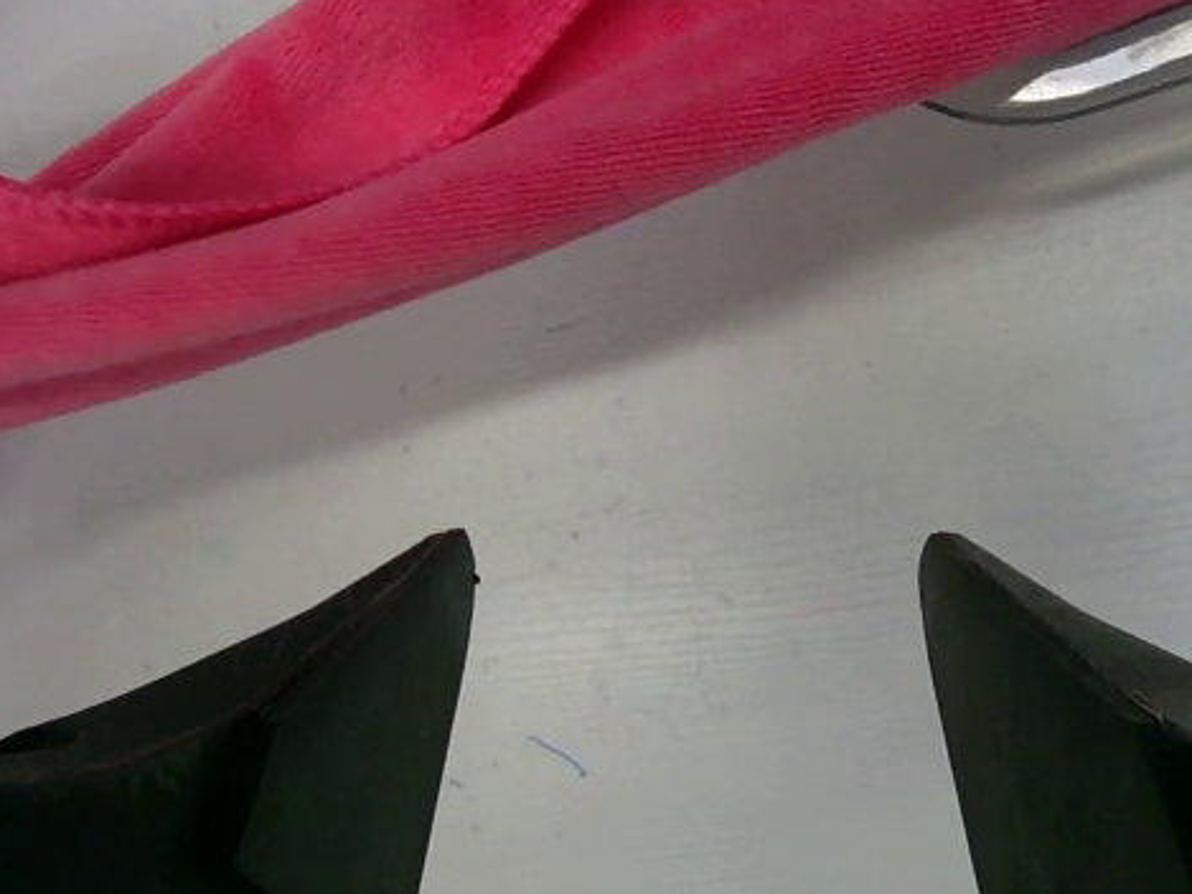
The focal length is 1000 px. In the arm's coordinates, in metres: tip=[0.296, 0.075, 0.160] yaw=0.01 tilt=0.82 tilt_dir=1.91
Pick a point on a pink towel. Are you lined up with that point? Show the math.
Pink towel: at (629, 3)
Where the gripper would land if lowered straight down: (868, 445)
Error right in the picture: about -0.027 m
Error up in the picture: about 0.093 m
Picture right, in the arm's axes = (cos(yaw), sin(yaw)) = (cos(0.01), sin(0.01)) = (1.000, 0.010)
Picture up, in the arm's axes = (-sin(yaw), cos(yaw)) = (-0.010, 1.000)
Move = error right * picture right + error up * picture up = -0.027 * (1.000, 0.010) + 0.093 * (-0.010, 1.000) = (-0.028, 0.093) m
New position = tip + move = (0.296, 0.075) + (-0.028, 0.093) = (0.268, 0.168) m
Distance to move = sqrt((-0.028)^2 + 0.093^2) = 0.097 m
Lined up (within 0.02 m)? 0.097 >= 0.02, so no
